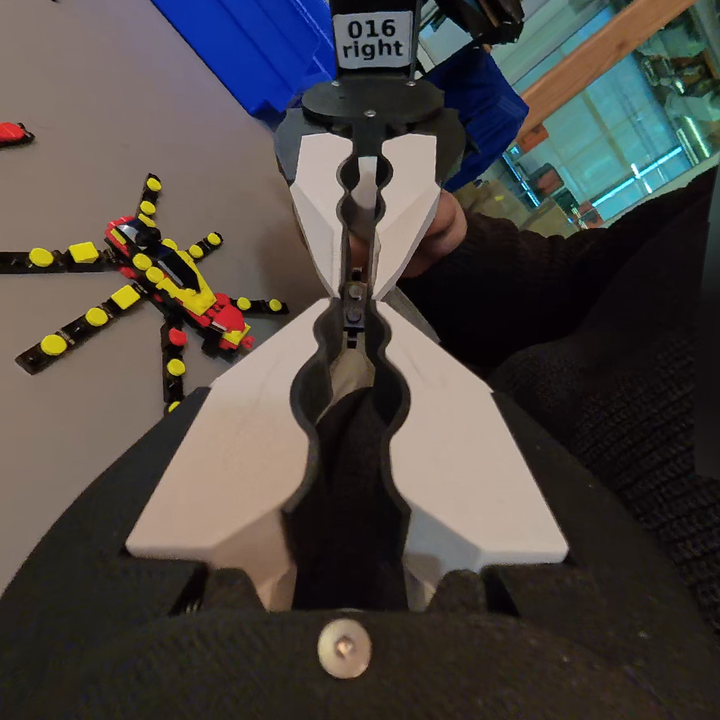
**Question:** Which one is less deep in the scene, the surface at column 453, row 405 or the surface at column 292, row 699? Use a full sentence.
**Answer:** Comparing the surface at column 453, row 405 and the surface at column 292, row 699, the smaller distance from the camera belongs to the surface at column 292, row 699.

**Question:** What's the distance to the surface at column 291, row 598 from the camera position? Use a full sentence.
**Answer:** The surface at column 291, row 598 is at a depth of 19.6 cm.

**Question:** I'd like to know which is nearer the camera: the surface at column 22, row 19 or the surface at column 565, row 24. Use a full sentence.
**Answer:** In this photo, of the surface at column 22, row 19 and the surface at column 565, row 24, the one closer to the camera is the surface at column 22, row 19.

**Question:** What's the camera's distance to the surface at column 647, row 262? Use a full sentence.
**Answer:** Relative to the camera, the surface at column 647, row 262 sits at a depth of 26.7 cm.

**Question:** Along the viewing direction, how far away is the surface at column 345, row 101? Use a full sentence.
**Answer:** The depth of the surface at column 345, row 101 is 22.4 cm.

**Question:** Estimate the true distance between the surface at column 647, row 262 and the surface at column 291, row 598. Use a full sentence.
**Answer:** Going straight from the surface at column 647, row 262 to the surface at column 291, row 598 covers 26.5 cm.

